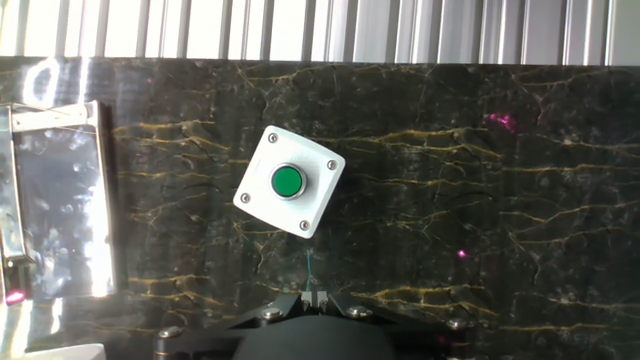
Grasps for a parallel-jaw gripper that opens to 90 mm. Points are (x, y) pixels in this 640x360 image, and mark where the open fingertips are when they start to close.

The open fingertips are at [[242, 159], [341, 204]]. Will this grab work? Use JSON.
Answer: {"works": true}

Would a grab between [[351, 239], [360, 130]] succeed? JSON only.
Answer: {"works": false, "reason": "slips"}

